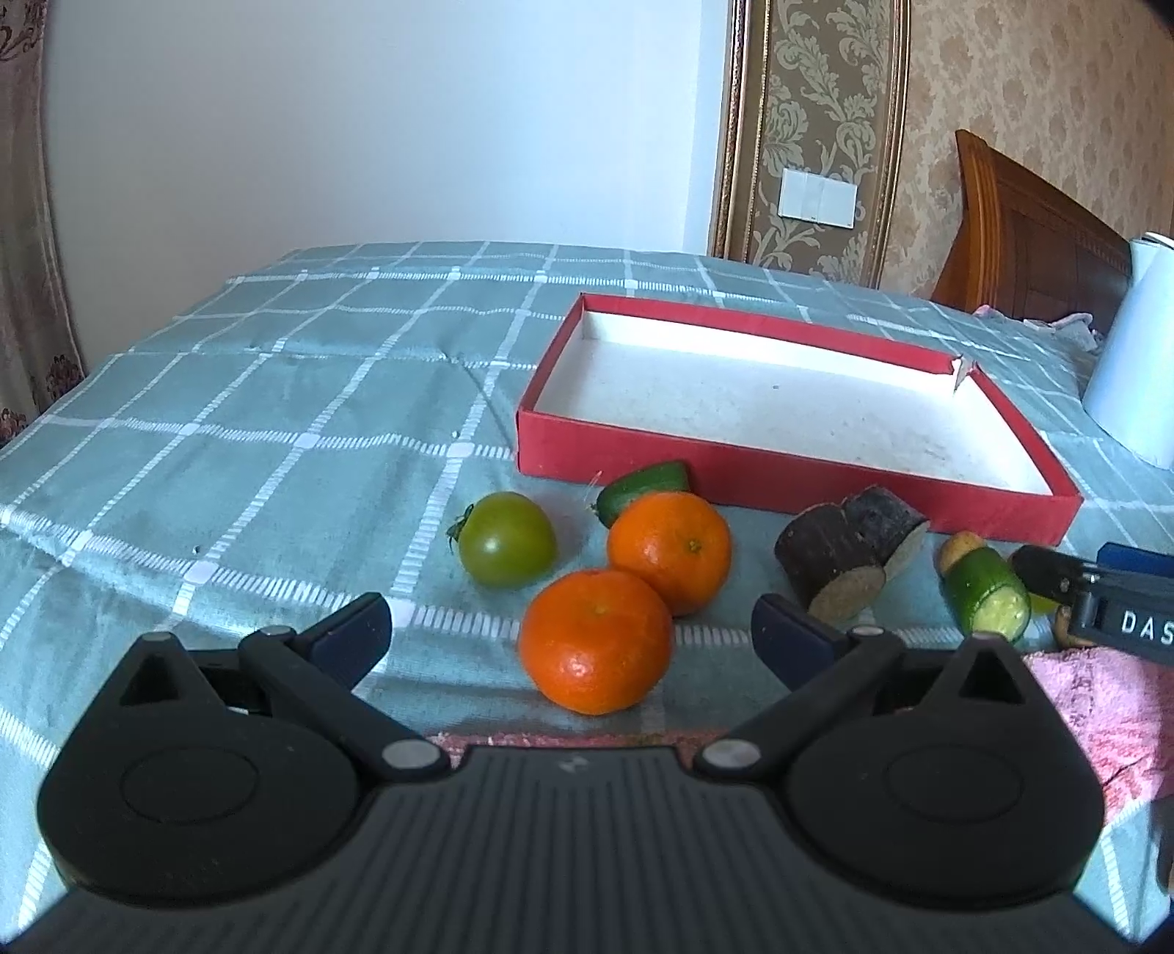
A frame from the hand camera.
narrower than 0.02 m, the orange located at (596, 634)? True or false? False.
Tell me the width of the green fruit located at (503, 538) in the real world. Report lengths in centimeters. Around 3.4 cm, I'd say.
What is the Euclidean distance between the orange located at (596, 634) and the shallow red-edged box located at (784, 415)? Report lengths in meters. Around 0.222 m, point to point.
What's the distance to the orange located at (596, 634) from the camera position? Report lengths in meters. Its depth is about 0.141 m.
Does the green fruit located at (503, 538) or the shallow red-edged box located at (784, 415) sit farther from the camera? The more distant is the shallow red-edged box.
